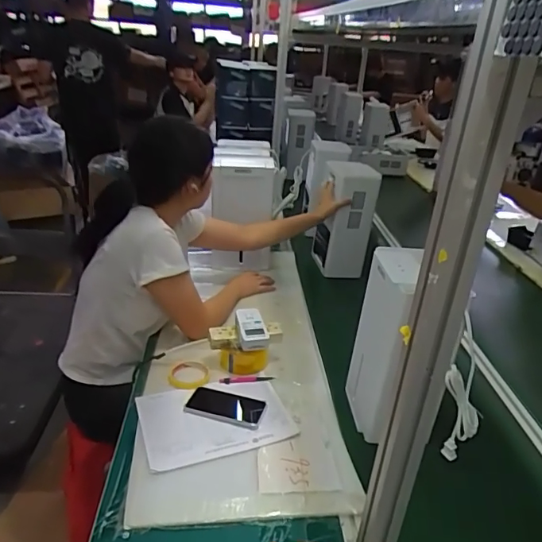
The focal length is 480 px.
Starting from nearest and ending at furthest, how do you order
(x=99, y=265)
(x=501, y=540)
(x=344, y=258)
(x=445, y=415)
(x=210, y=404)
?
(x=501, y=540) < (x=445, y=415) < (x=210, y=404) < (x=99, y=265) < (x=344, y=258)

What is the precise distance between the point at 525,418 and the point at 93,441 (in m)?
1.101

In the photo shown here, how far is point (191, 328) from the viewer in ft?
3.818

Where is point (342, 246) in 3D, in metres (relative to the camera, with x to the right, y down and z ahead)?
(0.241, -0.082, 1.623)

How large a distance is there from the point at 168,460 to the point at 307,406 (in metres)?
0.325

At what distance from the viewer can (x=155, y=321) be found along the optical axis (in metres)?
1.216

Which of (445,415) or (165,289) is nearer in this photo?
(445,415)

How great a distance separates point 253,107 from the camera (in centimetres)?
257.7

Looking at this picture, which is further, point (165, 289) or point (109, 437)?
point (109, 437)

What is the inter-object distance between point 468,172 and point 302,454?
65.8cm

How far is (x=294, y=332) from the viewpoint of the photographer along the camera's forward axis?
4.222 feet

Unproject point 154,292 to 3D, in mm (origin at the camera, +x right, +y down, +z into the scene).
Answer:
(-271, 51, 1115)

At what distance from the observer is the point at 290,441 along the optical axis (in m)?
0.927

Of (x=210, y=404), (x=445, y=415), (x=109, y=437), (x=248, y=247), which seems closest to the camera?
(x=445, y=415)

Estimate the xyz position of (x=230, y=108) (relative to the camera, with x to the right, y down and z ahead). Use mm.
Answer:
(-220, -874, 2570)

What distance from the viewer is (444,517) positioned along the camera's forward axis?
827mm

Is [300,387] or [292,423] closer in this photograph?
[292,423]

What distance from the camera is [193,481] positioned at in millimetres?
846

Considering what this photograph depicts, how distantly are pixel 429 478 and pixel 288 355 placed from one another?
0.424 metres

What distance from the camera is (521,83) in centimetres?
37.8

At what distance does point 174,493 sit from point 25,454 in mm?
1095

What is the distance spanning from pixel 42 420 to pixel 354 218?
4.348 feet

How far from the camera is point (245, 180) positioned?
4.942 feet
